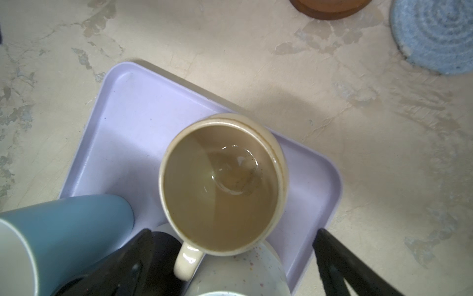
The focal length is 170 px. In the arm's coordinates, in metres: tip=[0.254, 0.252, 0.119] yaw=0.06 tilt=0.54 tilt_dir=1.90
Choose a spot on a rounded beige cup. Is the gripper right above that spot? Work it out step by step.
Rounded beige cup: at (224, 178)
Spot straight below the gripper: (245, 196)
Error right in the image ≈ -0.023 m
Error up in the image ≈ 0.021 m
Image right, in the arm's axes = (cos(yaw), sin(yaw)) = (cos(0.06), sin(0.06)) = (0.998, 0.060)
Image up, in the arm's axes = (-sin(yaw), cos(yaw)) = (-0.060, 0.998)
Move = error right × image right + error up × image up = -0.023 × (0.998, 0.060) + 0.021 × (-0.060, 0.998) = (-0.024, 0.020) m
Target = tip + move = (0.254, 0.252) + (-0.024, 0.020) = (0.230, 0.272) m
Distance to move = √((-0.024)² + 0.020²) = 0.031 m
Lined up (within 0.02 m)? 0.031 ≥ 0.02, so no
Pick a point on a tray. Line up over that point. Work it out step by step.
Tray: at (145, 107)
Spot straight below the gripper: (245, 196)
Error right in the image ≈ -0.129 m
Error up in the image ≈ 0.103 m
Image right, in the arm's axes = (cos(yaw), sin(yaw)) = (cos(0.06), sin(0.06)) = (0.998, 0.060)
Image up, in the arm's axes = (-sin(yaw), cos(yaw)) = (-0.060, 0.998)
Move = error right × image right + error up × image up = -0.129 × (0.998, 0.060) + 0.103 × (-0.060, 0.998) = (-0.135, 0.095) m
Target = tip + move = (0.254, 0.252) + (-0.135, 0.095) = (0.119, 0.347) m
Distance to move = √((-0.135)² + 0.095²) = 0.165 m
Lined up to begin with (within 0.02 m)? 0.165 ≥ 0.02, so no
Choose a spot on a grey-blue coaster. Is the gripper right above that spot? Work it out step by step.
Grey-blue coaster: at (431, 25)
Spot straight below the gripper: (245, 196)
Error right in the image ≈ 0.187 m
Error up in the image ≈ 0.167 m
Image right, in the arm's axes = (cos(yaw), sin(yaw)) = (cos(0.06), sin(0.06)) = (0.998, 0.060)
Image up, in the arm's axes = (-sin(yaw), cos(yaw)) = (-0.060, 0.998)
Move = error right × image right + error up × image up = 0.187 × (0.998, 0.060) + 0.167 × (-0.060, 0.998) = (0.177, 0.178) m
Target = tip + move = (0.254, 0.252) + (0.177, 0.178) = (0.431, 0.430) m
Distance to move = √(0.177² + 0.178²) = 0.251 m
Lined up (within 0.02 m)? 0.251 ≥ 0.02, so no
